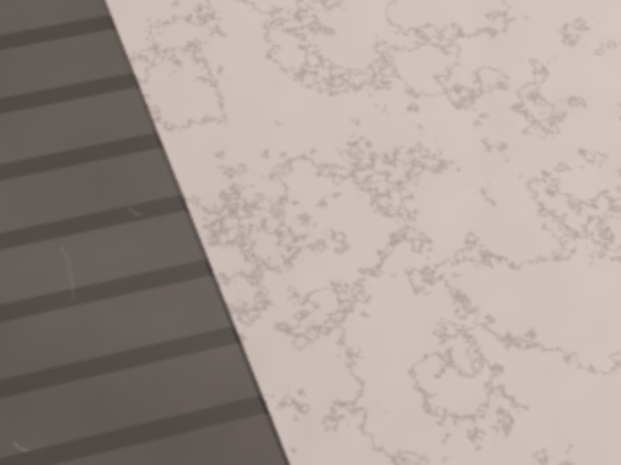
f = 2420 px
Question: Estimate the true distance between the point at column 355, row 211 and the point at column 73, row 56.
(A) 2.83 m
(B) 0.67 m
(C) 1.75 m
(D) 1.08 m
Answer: D

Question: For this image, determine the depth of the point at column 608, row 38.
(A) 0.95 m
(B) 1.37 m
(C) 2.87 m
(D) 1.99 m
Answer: D

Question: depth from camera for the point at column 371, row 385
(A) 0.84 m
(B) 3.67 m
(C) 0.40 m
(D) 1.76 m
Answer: D

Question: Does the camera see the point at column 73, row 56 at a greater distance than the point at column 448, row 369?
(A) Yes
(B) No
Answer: B

